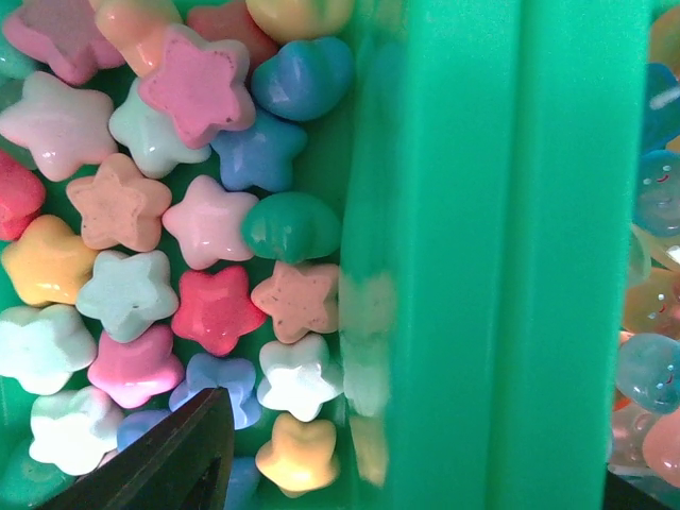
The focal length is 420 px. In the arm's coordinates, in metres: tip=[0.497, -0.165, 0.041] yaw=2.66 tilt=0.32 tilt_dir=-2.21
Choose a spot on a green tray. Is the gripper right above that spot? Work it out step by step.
Green tray: pixel (475, 158)
Spot straight below the gripper: (344, 388)
Error right in the picture ≈ 0.012 m
Error up in the picture ≈ 0.051 m
Picture right, in the arm's axes = (cos(yaw), sin(yaw)) = (cos(2.66), sin(2.66)) = (-0.886, 0.463)
Picture up, in the arm's axes = (-sin(yaw), cos(yaw)) = (-0.463, -0.886)
Move = error right · picture right + error up · picture up = 0.012 · (-0.886, 0.463) + 0.051 · (-0.463, -0.886) = (-0.034, -0.040) m
New position = tip + move = (0.497, -0.165) + (-0.034, -0.040) = (0.463, -0.205) m
Length of the move = √((-0.034)² + (-0.040)²) = 0.052 m
Lined up (within 0.02 m)? 0.052 ≥ 0.02, so no
